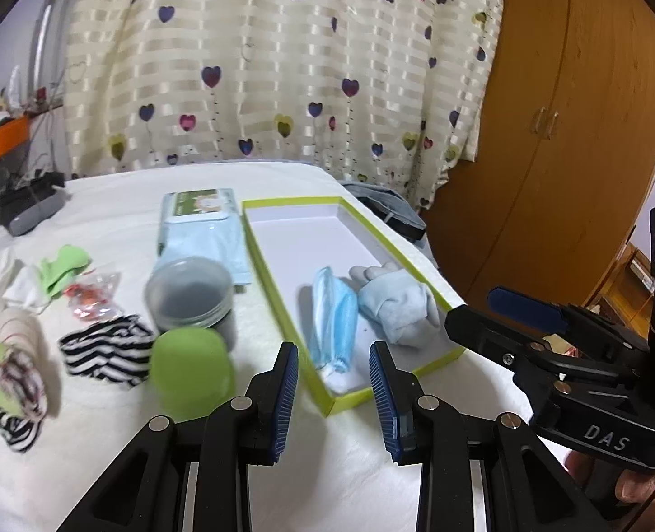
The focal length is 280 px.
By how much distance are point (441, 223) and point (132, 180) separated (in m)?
1.079

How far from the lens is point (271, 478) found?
13.8 centimetres

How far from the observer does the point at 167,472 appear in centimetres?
4.7

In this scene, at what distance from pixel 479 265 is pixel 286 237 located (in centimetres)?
87.2

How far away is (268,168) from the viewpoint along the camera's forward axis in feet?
1.822

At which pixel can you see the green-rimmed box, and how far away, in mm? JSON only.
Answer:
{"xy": [287, 282], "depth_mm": 287}

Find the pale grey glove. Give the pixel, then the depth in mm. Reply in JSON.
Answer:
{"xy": [396, 305], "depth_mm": 231}

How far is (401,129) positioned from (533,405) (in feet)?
3.242

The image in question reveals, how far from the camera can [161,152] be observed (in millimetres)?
590

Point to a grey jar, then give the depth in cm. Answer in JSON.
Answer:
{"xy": [190, 296], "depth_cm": 17.8}

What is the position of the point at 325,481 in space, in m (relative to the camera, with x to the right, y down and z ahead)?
(-0.002, 0.140, 0.142)

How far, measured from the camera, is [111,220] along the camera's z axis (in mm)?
322

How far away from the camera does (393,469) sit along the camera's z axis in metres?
0.153

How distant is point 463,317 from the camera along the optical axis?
11.8cm

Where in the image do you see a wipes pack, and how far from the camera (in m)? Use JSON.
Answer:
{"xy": [202, 228], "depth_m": 0.232}

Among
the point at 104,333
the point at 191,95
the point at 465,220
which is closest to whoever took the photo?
the point at 104,333

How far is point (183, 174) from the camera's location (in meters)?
0.470

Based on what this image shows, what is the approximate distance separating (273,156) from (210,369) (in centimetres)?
74.5

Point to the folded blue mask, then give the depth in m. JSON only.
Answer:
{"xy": [333, 319], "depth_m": 0.219}

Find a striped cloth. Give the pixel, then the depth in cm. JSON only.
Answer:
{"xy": [107, 350], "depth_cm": 15.1}

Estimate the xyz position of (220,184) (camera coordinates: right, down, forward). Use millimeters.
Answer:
(-191, -148, 458)

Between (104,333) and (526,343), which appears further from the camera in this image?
(104,333)

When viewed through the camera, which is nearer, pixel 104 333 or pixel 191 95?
pixel 104 333
